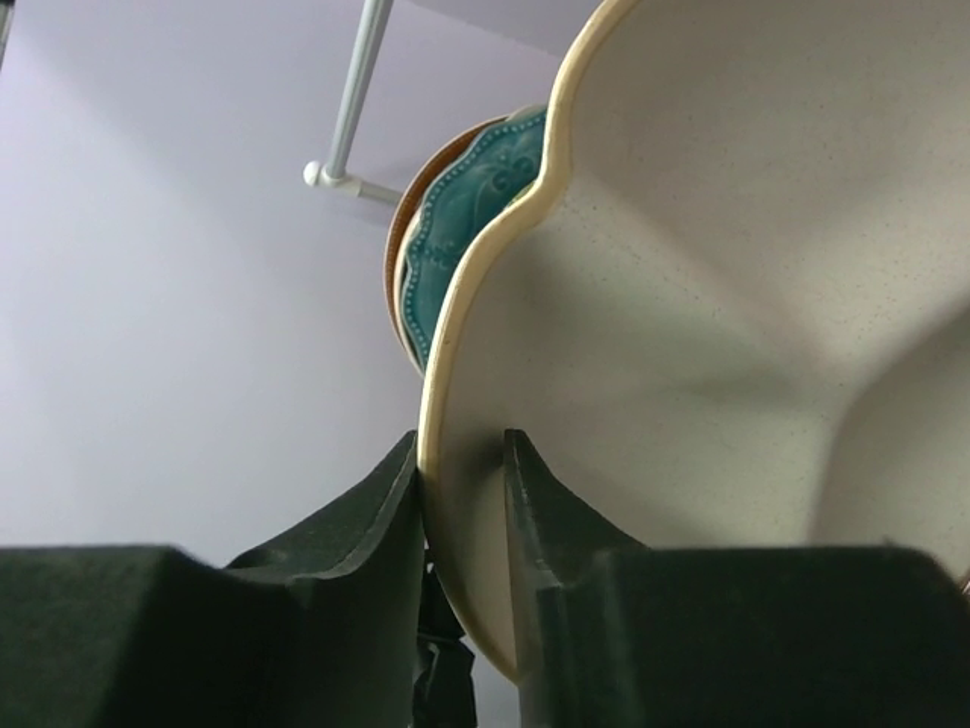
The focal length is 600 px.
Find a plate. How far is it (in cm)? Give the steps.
Pixel: (482, 181)
Edges: (402, 318), (525, 109)
Size in the image = √((525 − 402)² + (318 − 109)²) = 243 px
True size ≈ 13.6 cm
Depth = focal length × true size / size in the image = 600 × 13.6 / 243 = 33.6 cm
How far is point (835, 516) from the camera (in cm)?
18.1
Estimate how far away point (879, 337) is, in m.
0.17
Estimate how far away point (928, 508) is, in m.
0.19
